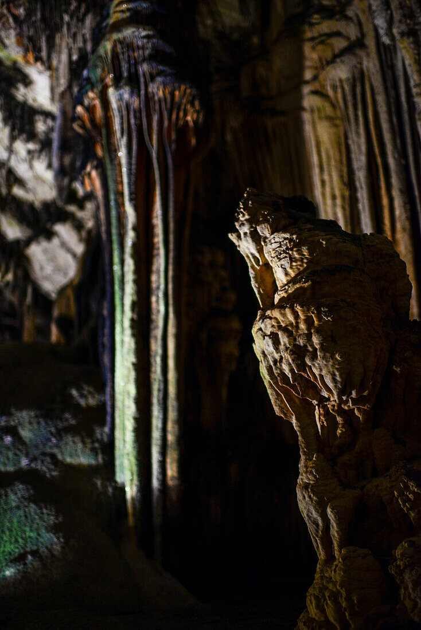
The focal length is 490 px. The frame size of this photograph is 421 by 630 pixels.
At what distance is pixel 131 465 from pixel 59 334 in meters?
4.06

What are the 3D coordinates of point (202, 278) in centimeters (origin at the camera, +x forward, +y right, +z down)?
(480, -8, -36)

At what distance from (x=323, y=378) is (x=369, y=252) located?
778 millimetres

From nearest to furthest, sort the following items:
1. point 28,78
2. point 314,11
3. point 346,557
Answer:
point 346,557 < point 314,11 < point 28,78

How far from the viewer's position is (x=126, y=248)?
4023 mm

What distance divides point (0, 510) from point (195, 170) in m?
3.07

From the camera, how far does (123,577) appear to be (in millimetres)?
3301

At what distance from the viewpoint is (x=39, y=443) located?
13.5ft

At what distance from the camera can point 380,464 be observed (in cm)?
191

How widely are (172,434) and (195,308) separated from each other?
4.36ft

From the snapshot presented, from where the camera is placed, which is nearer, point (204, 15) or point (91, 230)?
point (204, 15)

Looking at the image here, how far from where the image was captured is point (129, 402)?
3869 millimetres

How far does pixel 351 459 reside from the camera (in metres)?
1.96

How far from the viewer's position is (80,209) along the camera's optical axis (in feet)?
26.4

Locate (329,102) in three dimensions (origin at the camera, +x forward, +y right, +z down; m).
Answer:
(4.69, 1.13, -2.02)

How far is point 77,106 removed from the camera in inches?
161

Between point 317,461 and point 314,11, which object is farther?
point 314,11

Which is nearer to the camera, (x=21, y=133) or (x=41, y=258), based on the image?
(x=21, y=133)

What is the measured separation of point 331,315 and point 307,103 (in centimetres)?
367

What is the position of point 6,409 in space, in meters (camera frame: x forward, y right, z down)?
(4.30, -1.78, 0.83)

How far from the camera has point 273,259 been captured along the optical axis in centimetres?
229

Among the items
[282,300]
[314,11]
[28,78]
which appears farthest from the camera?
[28,78]

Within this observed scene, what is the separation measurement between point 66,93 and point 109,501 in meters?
3.98
